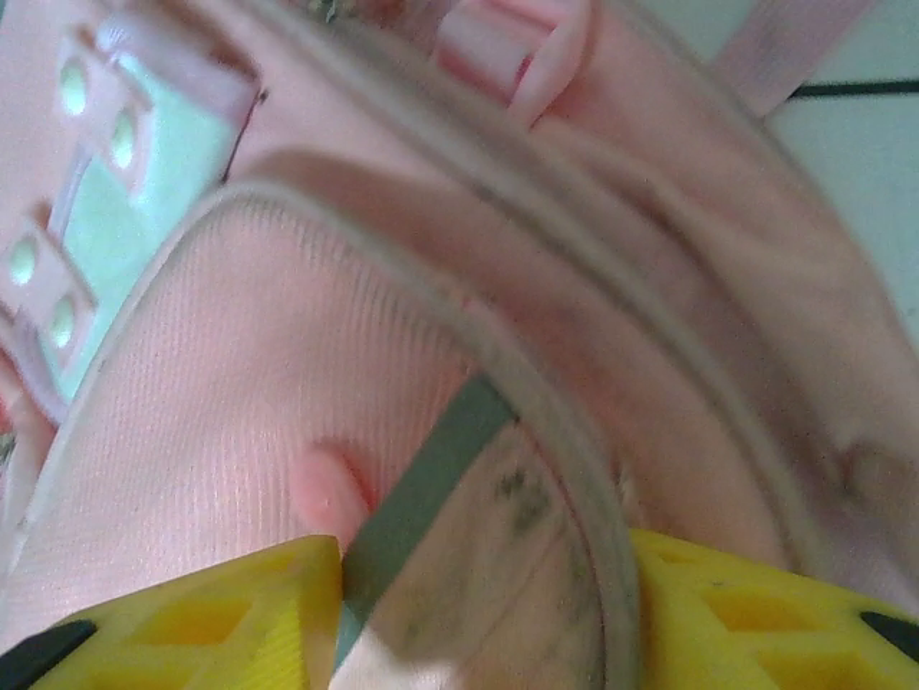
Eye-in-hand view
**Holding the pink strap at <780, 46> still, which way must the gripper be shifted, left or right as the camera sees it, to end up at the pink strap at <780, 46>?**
Right

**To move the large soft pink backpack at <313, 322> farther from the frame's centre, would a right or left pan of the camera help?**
Right

